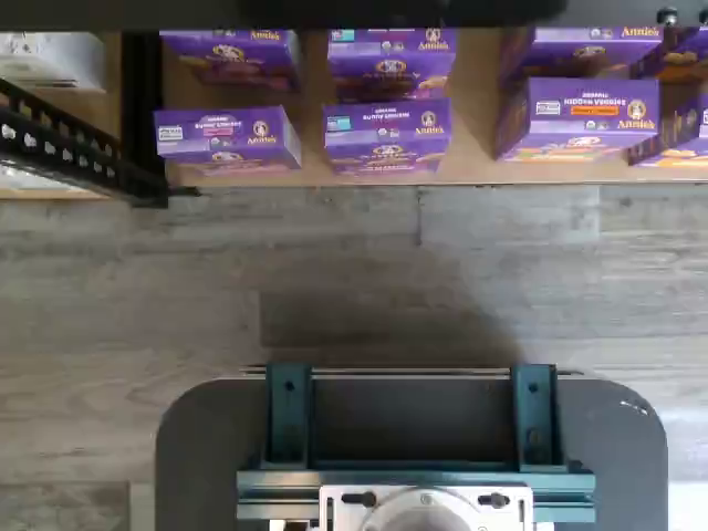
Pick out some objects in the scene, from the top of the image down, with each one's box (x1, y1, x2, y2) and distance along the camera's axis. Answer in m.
purple snack box: [500, 27, 663, 83]; 0.740 m
purple snack box: [632, 27, 708, 83]; 0.781 m
purple snack box: [327, 28, 456, 102]; 0.735 m
purple snack box: [160, 30, 300, 91]; 0.772 m
white box: [0, 32, 106, 91]; 0.779 m
purple snack box: [497, 77, 659, 162]; 0.712 m
black perforated metal bracket: [0, 80, 169, 208]; 0.616 m
purple snack box: [628, 94, 708, 168]; 0.751 m
purple snack box: [324, 98, 451, 175]; 0.717 m
purple snack box: [154, 106, 301, 175]; 0.719 m

